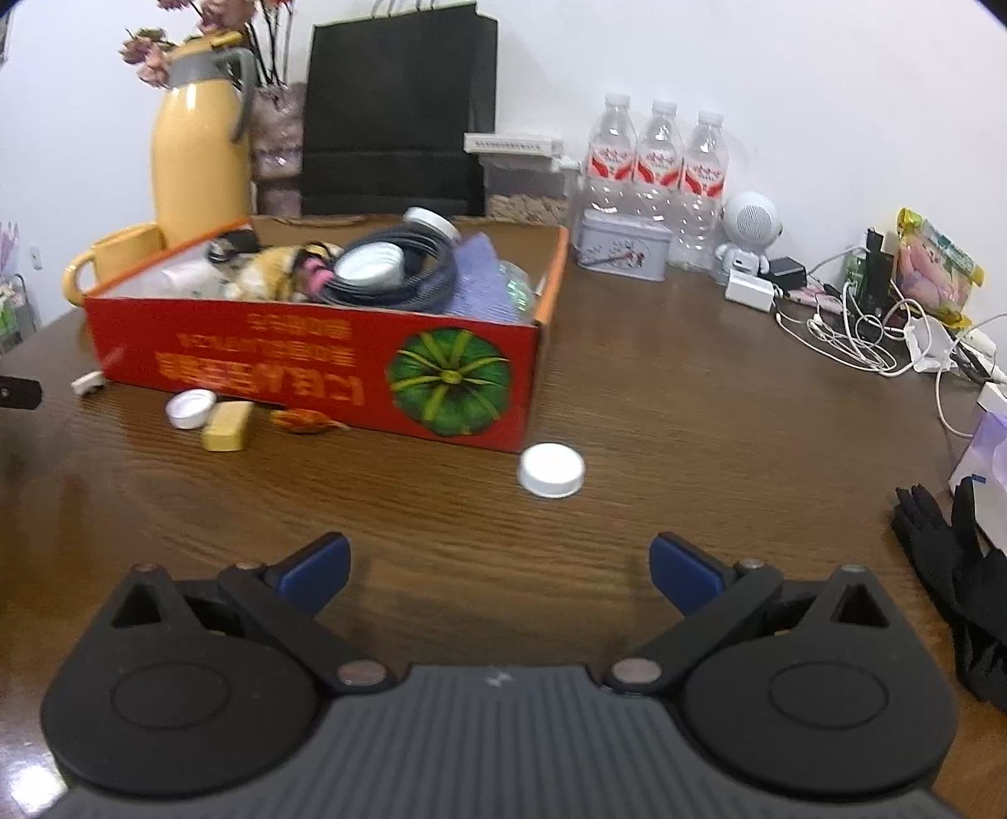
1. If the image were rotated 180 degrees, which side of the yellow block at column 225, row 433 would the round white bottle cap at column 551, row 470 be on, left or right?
left
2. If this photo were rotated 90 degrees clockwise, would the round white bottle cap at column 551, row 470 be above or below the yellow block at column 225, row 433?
below
